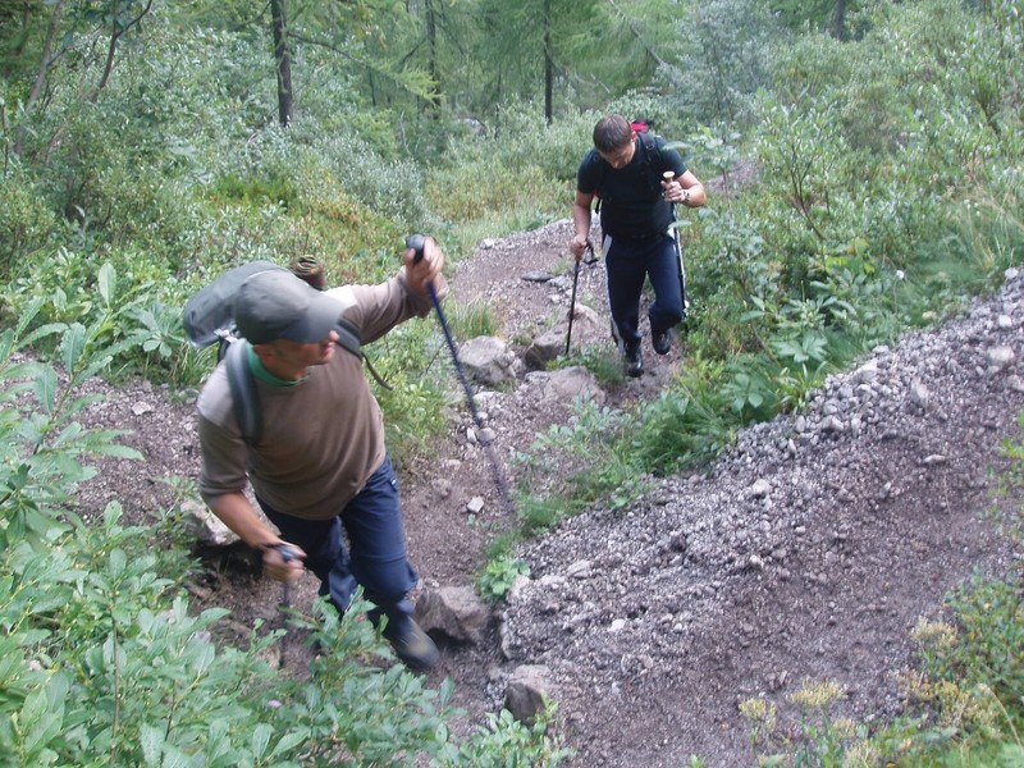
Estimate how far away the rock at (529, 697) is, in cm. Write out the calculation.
Edges: (529, 664), (529, 723)
Real size: about 27.2 cm
Size in the image = 723 - 664 = 59 px
Focal length: about 910 px
Depth = focal length * real size / size in the image = 910 * 27.2 / 59 = 419.5 cm
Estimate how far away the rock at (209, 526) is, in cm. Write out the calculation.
Edges: (181, 502), (226, 546)
Real size: about 35.3 cm
Size in the image = sqrt((226 - 181)^2 + (546 - 502)^2) = 63 px
Depth = focal length * real size / size in the image = 910 * 35.3 / 63 = 509.9 cm
